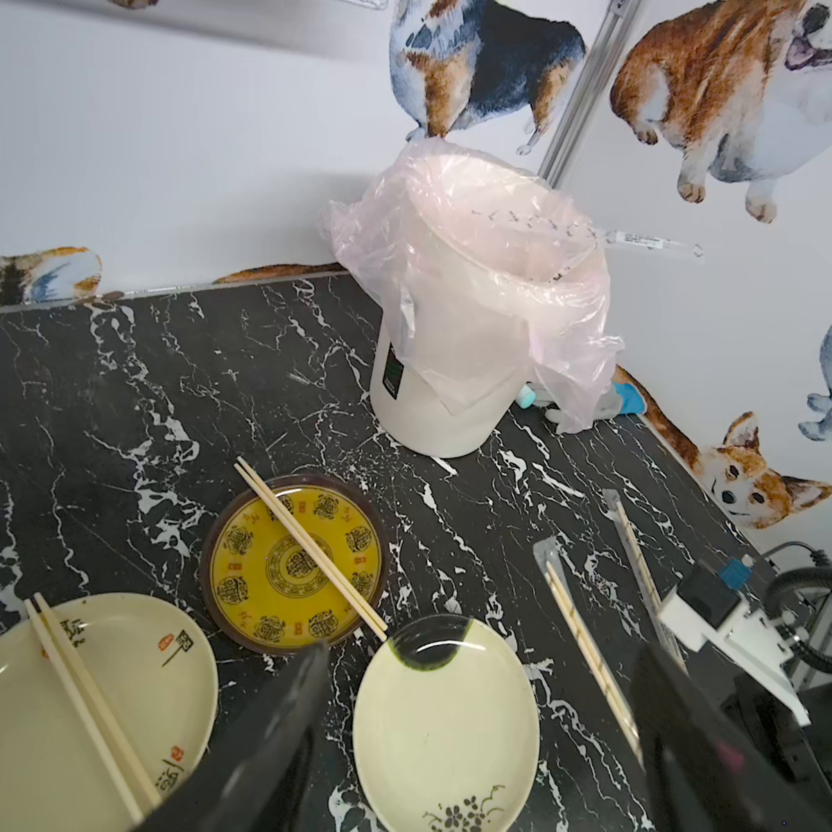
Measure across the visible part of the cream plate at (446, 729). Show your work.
Real size ≈ 14.6 cm
Opposite edges: (353, 723), (538, 723)
Apparent size = 538 - 353 = 185 px
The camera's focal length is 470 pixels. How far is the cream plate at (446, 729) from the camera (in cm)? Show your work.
Depth = focal length * real size / apparent size = 470 * 14.6 / 185 = 37.1 cm
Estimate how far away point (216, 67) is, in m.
0.453
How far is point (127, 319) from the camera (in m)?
0.487
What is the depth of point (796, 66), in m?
0.543
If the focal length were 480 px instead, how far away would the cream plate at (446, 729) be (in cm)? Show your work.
Depth = focal length * real size / apparent size = 480 * 14.6 / 185 = 37.9 cm
